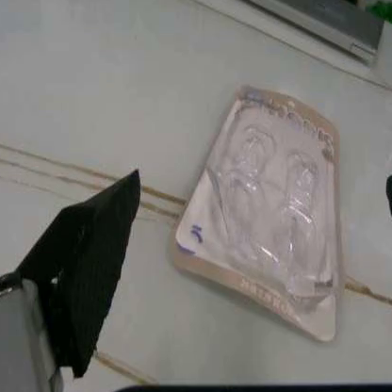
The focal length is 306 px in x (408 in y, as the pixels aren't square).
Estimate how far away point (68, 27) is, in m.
0.316
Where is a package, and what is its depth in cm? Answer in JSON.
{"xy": [268, 202], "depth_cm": 22.5}
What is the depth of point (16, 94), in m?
0.236
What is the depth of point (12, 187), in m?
0.185
